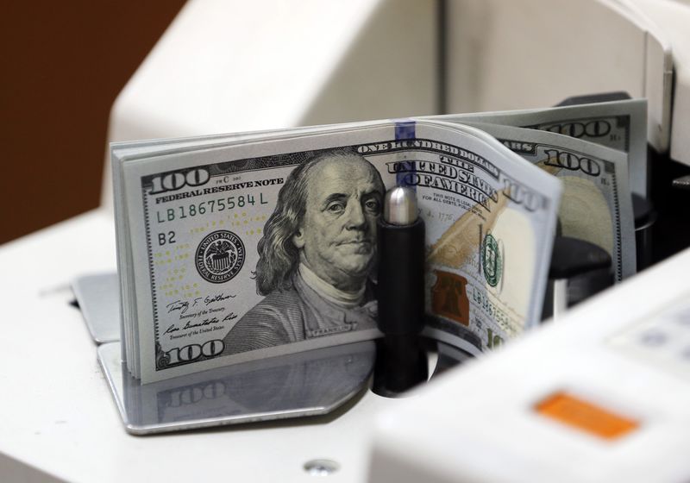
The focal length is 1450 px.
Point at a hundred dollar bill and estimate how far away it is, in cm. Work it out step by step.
Position in the image: (319, 241)
Opposite edges: (119, 259), (554, 217)
Size in the image = √((554 − 119)² + (259 − 217)²) = 437 px
Physical size ≈ 12.7 cm
Depth = focal length × physical size / size in the image = 1450 × 12.7 / 437 = 42.1 cm
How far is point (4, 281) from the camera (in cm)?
51.8
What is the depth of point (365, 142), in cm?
42.6
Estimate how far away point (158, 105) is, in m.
0.554
